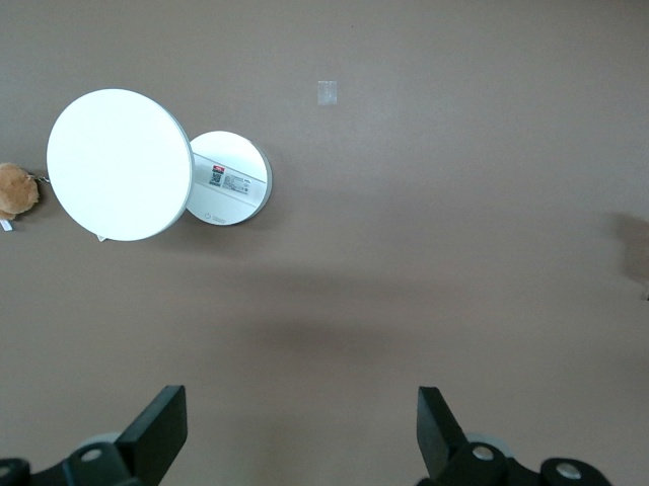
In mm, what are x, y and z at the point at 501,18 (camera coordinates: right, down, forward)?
(213, -281, 478)

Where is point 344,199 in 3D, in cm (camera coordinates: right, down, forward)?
(2.2, -6.4, 53.0)

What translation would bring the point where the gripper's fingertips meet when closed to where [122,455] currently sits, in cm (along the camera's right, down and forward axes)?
(-4.8, -0.3, -5.4)

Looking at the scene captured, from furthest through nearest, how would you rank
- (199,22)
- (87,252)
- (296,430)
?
(296,430) → (87,252) → (199,22)

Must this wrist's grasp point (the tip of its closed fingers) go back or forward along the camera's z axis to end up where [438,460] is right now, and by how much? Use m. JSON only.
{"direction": "back", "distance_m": 0.044}

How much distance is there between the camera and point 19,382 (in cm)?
59.6

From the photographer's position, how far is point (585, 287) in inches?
21.46

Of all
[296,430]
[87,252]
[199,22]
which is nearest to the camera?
[199,22]

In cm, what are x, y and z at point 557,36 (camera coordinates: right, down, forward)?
(28.3, -26.0, 48.1)

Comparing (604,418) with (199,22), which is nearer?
(199,22)

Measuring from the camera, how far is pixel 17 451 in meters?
0.617

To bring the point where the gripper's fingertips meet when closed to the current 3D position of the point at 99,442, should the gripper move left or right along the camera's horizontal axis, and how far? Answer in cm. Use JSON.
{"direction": "left", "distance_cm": 5.4}

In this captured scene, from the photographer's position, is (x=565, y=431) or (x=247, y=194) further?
(x=565, y=431)

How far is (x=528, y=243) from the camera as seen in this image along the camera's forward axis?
1.754 ft

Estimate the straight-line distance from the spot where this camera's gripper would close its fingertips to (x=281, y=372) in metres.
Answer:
0.437

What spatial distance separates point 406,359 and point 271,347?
198mm

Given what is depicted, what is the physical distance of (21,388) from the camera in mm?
597

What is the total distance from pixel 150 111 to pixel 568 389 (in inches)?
25.28

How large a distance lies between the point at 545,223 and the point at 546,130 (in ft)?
0.401

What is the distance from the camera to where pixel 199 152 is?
490 mm

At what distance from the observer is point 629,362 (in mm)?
564

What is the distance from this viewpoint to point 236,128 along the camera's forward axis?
0.516 m

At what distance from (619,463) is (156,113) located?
0.769 metres

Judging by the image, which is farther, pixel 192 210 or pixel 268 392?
pixel 268 392

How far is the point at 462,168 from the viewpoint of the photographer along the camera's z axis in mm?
517

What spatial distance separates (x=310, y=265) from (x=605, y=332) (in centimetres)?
43.3

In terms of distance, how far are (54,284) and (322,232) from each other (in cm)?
39.8
